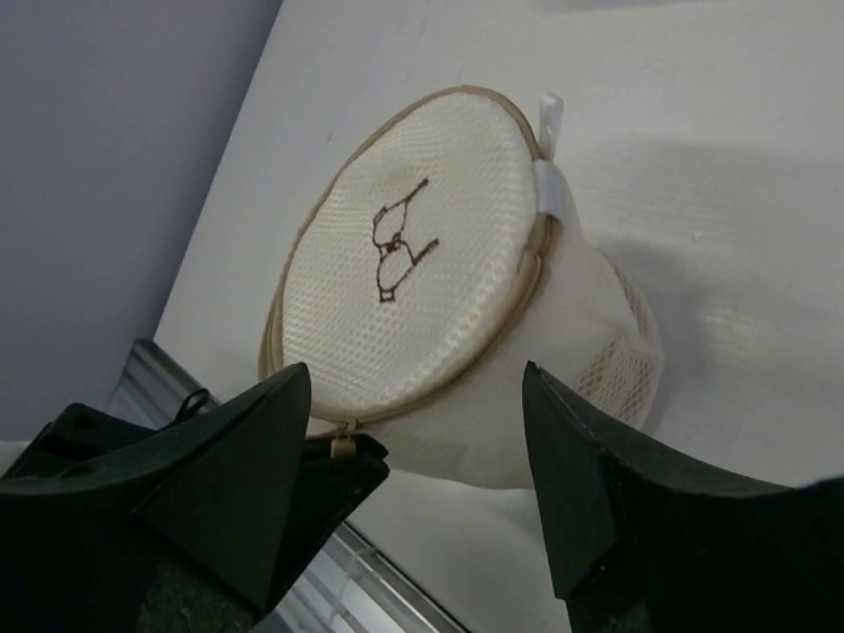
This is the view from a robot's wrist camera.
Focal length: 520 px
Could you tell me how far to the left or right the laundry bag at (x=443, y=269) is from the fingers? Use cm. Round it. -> Right: 1 cm.
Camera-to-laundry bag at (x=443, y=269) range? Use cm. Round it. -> Approx. 19 cm.
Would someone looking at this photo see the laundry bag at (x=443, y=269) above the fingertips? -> Yes.
